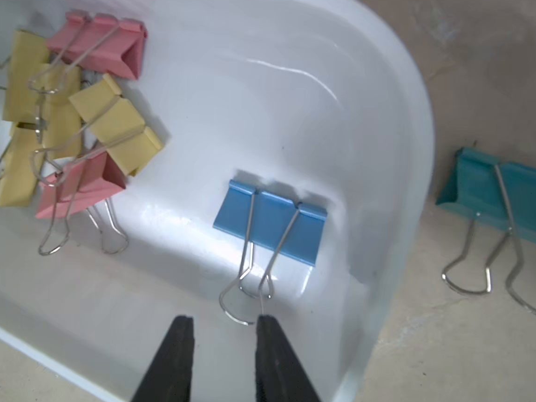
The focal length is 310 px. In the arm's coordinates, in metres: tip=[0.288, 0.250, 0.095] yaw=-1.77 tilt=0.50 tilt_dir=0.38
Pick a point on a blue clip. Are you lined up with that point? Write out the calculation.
Blue clip: at (271, 221)
Where the gripper would land: (267, 249)
Offset right in the picture: about 0.004 m
Offset up in the picture: about 0.017 m
Picture right, in the arm's axes = (cos(yaw), sin(yaw)) = (cos(-1.77), sin(-1.77)) = (-0.198, -0.980)
Picture up, in the arm's axes = (-sin(yaw), cos(yaw)) = (0.980, -0.198)
Move = offset right * picture right + offset up * picture up = 0.004 * (-0.198, -0.980) + 0.017 * (0.980, -0.198) = (0.016, -0.007) m
Target = tip + move = (0.288, 0.250) + (0.016, -0.007) = (0.304, 0.243) m
Distance to move = sqrt(0.016^2 + (-0.007)^2) = 0.017 m
Lined up (within 0.02 m)? 0.017 < 0.02, so yes
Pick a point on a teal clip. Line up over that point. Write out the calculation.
Teal clip: at (521, 201)
Where the gripper would land: (267, 249)
Offset right in the picture: about 0.104 m
Offset up in the picture: about 0.033 m
Picture right, in the arm's axes = (cos(yaw), sin(yaw)) = (cos(-1.77), sin(-1.77)) = (-0.198, -0.980)
Picture up, in the arm's axes = (-sin(yaw), cos(yaw)) = (0.980, -0.198)
Move = offset right * picture right + offset up * picture up = 0.104 * (-0.198, -0.980) + 0.033 * (0.980, -0.198) = (0.012, -0.108) m
Target = tip + move = (0.288, 0.250) + (0.012, -0.108) = (0.300, 0.142) m
Distance to move = sqrt(0.012^2 + (-0.108)^2) = 0.109 m
Lined up already (within 0.02 m)? 0.109 >= 0.02, so no
